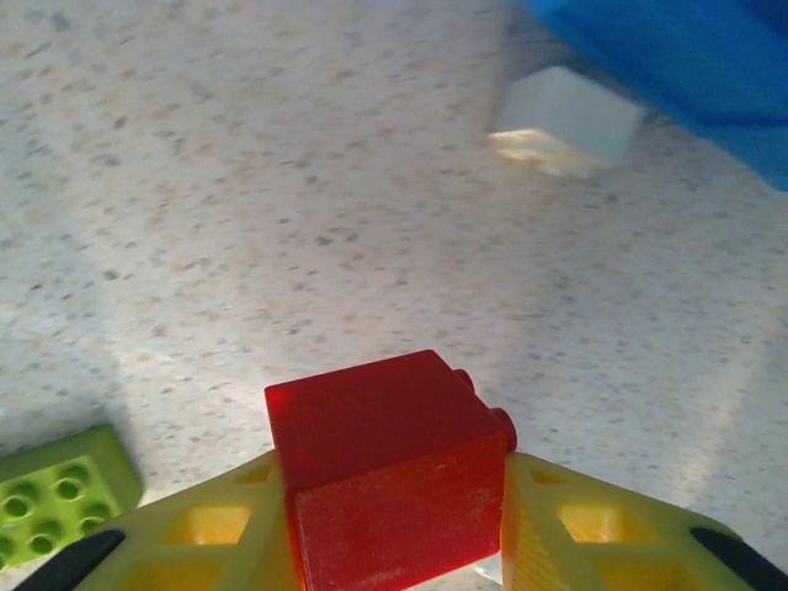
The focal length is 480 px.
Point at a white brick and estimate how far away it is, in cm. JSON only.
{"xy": [564, 120], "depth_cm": 14.0}
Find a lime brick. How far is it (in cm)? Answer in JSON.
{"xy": [54, 493], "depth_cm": 15.3}
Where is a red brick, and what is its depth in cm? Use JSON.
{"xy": [383, 480], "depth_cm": 7.8}
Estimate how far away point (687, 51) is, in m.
0.123
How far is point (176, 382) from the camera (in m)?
0.172
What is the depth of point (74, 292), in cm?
15.8
